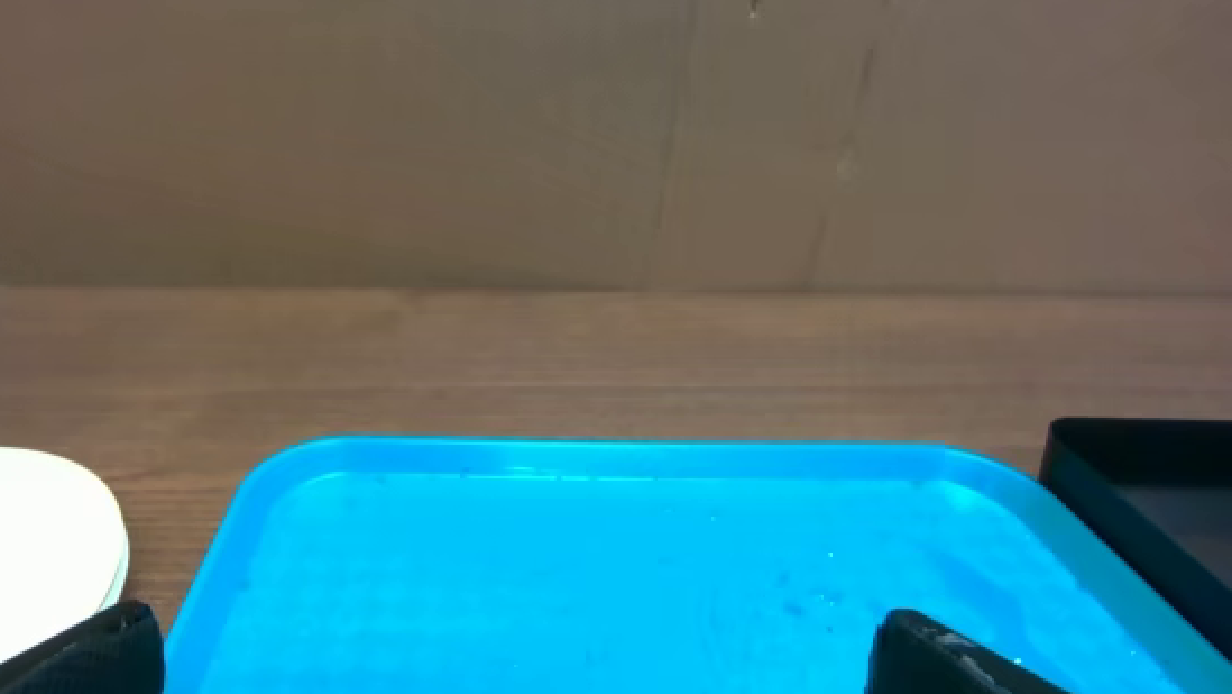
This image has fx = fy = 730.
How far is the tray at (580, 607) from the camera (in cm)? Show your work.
Physical size ≈ 41.1 cm
Edges: (180, 610), (1174, 610)
Size in pixels = 1174 − 180 = 994 px
Distance = focal length × physical size ÷ size in pixels = 730 × 41.1 ÷ 994 = 30.2 cm
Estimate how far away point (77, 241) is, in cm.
60.9
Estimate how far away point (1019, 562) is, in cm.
34.3
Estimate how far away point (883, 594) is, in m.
0.323
